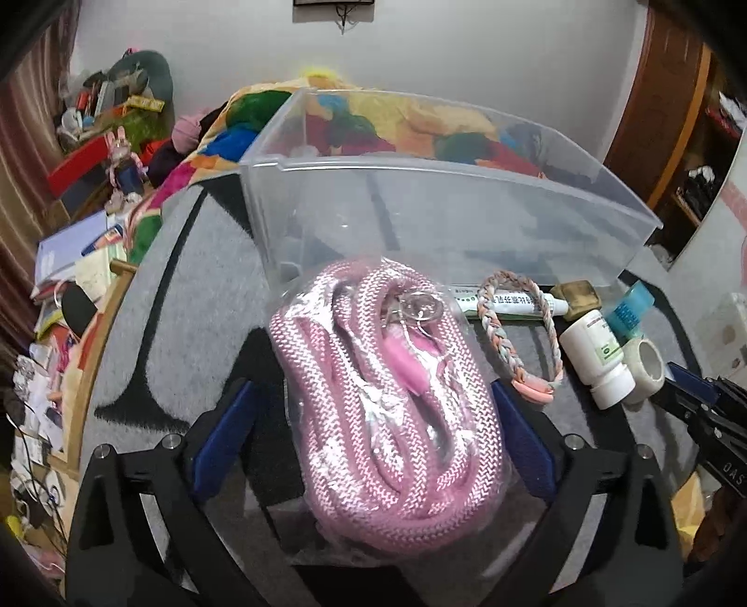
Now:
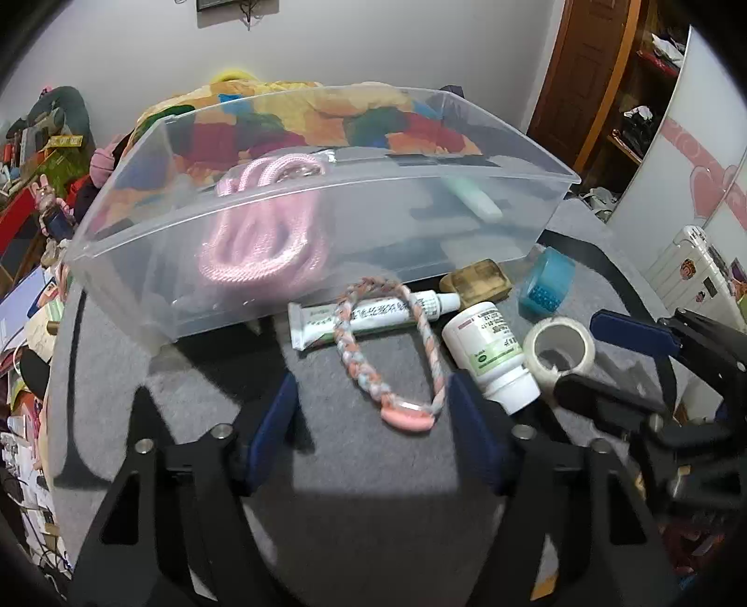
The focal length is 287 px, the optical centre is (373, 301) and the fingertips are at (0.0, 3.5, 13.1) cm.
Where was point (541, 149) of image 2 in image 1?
[629, 191]
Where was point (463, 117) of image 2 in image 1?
[542, 156]
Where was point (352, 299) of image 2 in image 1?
[494, 285]
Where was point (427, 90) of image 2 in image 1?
[519, 119]
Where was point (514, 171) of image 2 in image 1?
[611, 202]
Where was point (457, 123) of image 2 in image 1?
[537, 162]
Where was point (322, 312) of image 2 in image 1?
[465, 291]
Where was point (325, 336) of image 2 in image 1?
[468, 312]
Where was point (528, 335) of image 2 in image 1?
[631, 342]
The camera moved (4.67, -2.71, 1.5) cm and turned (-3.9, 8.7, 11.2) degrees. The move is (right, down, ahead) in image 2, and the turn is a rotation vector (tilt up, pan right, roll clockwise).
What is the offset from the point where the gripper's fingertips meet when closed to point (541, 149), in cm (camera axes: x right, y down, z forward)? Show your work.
Same point in image 1: (629, 191)
Lens distortion: too large to triangulate
Depth ≈ 14.5 cm
Right of the camera ≈ 11.0 cm
Down from the camera ≈ -10.0 cm
Offset = (right, down, depth) - fingertips = (11.0, -10.0, 14.5) - (0.0, 3.5, 13.1) = (11.0, -13.5, 1.4) cm
Between the fingers? no
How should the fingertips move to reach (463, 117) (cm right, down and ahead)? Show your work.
Same point in image 1: (542, 156)
Lens distortion: too large to triangulate
Depth ≈ 20.2 cm
Right of the camera ≈ 7.8 cm
Down from the camera ≈ -15.9 cm
Offset = (right, down, depth) - fingertips = (7.8, -15.9, 20.2) - (0.0, 3.5, 13.1) = (7.8, -19.4, 7.1) cm
Between the fingers? no
